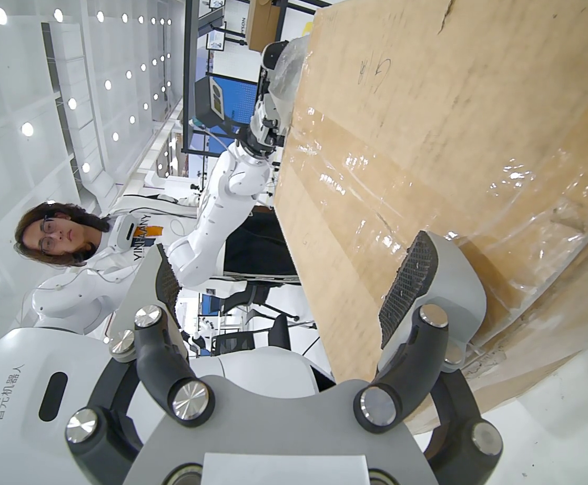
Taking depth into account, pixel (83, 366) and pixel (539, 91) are 0.604 meters apart.
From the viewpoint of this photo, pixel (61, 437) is 0.334 meters away.
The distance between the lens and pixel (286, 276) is 1.063 meters.
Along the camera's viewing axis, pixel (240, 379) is 0.487 meters out.
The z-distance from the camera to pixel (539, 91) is 0.091 meters.
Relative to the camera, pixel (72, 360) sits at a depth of 0.401 meters.
